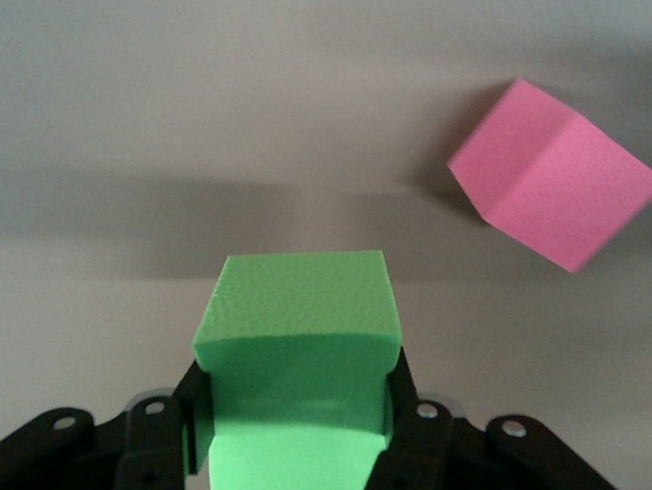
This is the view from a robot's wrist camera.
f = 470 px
Q: If a person described the green block seen at (299,321) as being to the left of the crimson block seen at (554,192) here, did they get it right? Return JSON.
A: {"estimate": "yes"}
Q: Which way would a fan aimed from the crimson block seen at (554,192) at the green block seen at (299,321) push the air, left or right as seen by the camera? Return JSON.
A: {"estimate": "left"}
